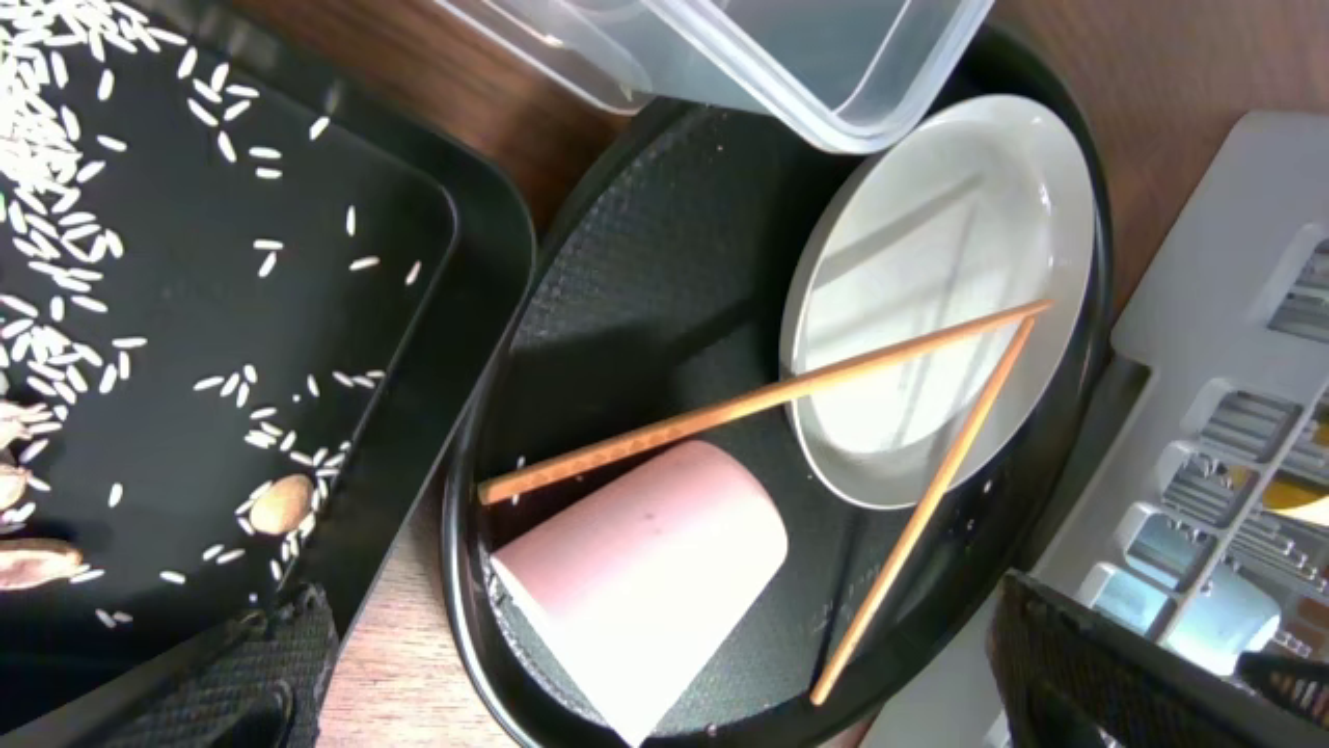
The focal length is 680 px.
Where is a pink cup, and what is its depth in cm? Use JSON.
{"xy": [634, 578], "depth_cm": 20.4}
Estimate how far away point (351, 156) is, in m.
0.178
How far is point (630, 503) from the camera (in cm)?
21.9
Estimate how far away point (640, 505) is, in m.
0.218
